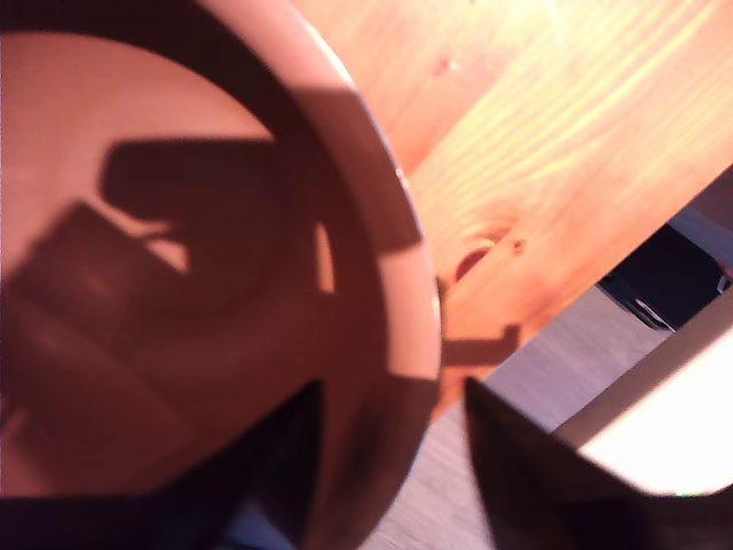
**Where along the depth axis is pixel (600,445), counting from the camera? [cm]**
22.8 cm.

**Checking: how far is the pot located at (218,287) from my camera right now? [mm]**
187 mm.

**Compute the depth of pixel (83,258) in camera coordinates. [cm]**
18.2 cm.

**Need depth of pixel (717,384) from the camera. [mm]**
219 mm.

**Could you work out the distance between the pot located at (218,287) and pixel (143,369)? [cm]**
4.1 cm.

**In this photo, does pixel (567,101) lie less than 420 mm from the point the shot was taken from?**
Yes.

